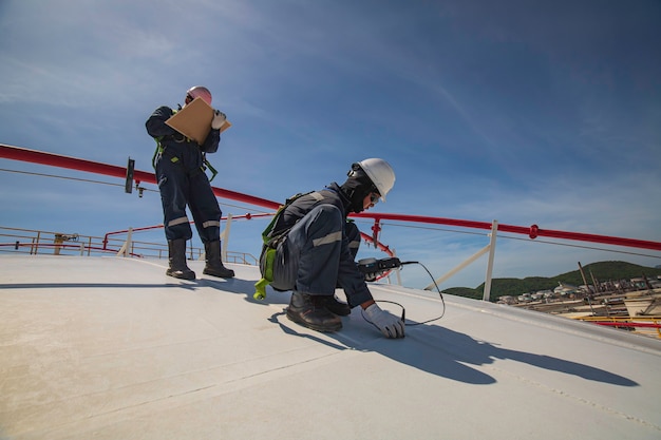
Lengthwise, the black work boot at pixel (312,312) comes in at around 28.8 cm.
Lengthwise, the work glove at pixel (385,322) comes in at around 21.6 cm.
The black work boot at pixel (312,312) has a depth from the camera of 174.9 cm.
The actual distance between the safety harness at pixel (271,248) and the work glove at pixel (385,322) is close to 75.1 cm.
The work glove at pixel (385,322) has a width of 8.8 cm.
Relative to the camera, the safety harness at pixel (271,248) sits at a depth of 200.2 cm.
